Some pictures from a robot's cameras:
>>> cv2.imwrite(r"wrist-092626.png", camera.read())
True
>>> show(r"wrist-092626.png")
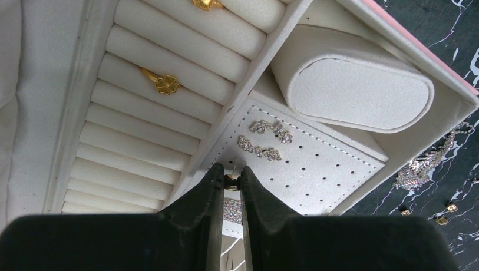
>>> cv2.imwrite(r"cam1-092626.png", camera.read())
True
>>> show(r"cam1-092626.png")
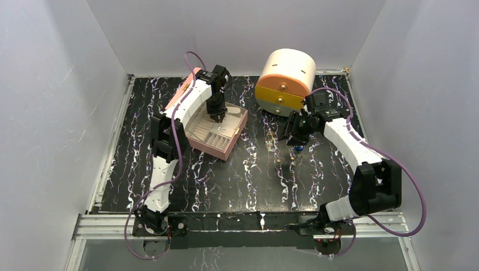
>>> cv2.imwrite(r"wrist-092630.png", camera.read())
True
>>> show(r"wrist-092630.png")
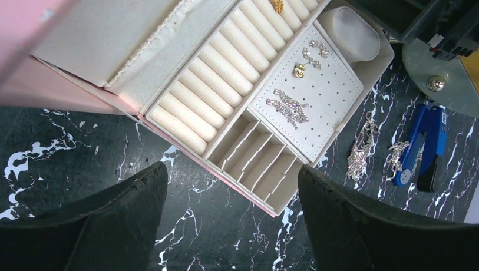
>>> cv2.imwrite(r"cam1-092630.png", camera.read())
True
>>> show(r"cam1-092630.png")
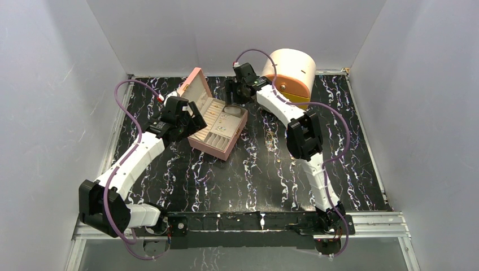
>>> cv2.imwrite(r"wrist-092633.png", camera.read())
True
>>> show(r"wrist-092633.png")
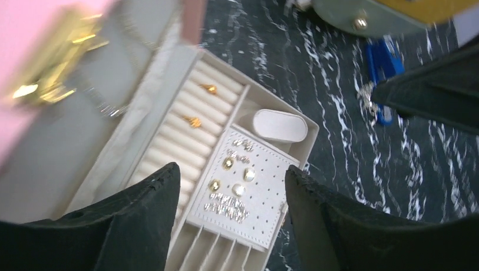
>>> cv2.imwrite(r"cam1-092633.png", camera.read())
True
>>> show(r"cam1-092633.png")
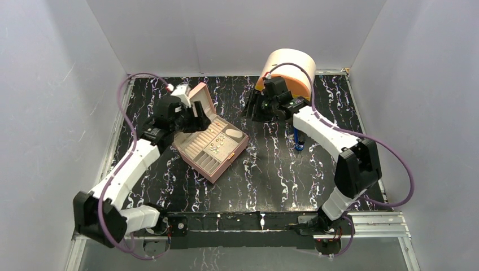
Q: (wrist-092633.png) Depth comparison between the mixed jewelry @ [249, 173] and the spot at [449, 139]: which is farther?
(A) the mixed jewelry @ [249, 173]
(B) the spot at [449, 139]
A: B
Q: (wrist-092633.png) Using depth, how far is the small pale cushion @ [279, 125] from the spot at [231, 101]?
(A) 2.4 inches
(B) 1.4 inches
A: A
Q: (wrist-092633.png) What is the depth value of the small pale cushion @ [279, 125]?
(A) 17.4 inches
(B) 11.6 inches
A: B
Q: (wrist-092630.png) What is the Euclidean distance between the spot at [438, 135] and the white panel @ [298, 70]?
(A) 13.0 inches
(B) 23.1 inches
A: A
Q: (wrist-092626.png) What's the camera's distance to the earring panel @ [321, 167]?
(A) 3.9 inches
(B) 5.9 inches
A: B
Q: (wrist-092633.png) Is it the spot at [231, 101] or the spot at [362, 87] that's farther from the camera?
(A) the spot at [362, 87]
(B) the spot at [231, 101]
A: A
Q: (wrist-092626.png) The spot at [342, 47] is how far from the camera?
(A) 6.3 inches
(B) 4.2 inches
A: B
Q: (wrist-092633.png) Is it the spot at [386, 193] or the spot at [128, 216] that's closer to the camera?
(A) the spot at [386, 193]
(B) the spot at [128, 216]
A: B
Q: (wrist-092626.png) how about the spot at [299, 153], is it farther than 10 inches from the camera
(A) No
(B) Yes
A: A
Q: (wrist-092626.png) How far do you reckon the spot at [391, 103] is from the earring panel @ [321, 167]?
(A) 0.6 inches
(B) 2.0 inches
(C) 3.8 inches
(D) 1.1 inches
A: B
